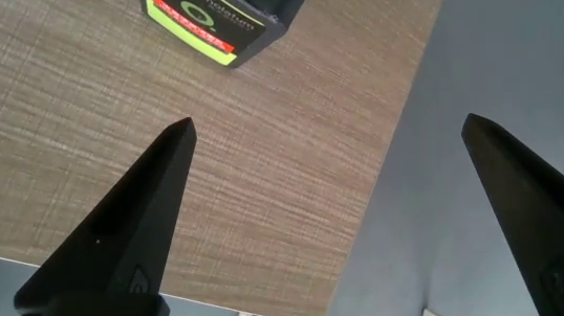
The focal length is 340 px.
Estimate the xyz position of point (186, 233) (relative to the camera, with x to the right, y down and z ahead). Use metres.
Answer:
(-0.060, 0.048, 0.221)

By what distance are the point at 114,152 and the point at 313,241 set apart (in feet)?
0.484

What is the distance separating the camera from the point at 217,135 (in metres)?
0.225

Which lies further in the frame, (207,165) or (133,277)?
(207,165)

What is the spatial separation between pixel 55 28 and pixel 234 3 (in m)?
0.123

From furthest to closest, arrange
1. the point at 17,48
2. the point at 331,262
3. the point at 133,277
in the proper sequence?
the point at 331,262, the point at 17,48, the point at 133,277

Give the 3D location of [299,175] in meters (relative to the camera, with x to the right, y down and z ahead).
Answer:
(0.013, 0.012, 0.248)

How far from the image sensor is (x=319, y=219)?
0.843 ft

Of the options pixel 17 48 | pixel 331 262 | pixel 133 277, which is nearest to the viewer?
pixel 133 277

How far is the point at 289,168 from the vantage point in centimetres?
24.6

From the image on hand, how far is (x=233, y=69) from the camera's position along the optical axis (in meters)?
0.225

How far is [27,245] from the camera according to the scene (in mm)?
191

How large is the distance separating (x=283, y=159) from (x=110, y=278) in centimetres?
17.9

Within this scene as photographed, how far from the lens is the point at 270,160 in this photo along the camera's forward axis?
240 mm

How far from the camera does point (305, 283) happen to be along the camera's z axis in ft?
0.839

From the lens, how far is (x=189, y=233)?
0.222 m

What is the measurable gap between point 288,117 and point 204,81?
6.2cm

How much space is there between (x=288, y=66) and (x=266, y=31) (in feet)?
0.334

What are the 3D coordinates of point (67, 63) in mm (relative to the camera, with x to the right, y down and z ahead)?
(-118, -53, 192)

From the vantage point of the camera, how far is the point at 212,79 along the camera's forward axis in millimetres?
221

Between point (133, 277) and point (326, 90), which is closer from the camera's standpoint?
point (133, 277)

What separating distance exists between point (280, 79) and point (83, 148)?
0.128 metres
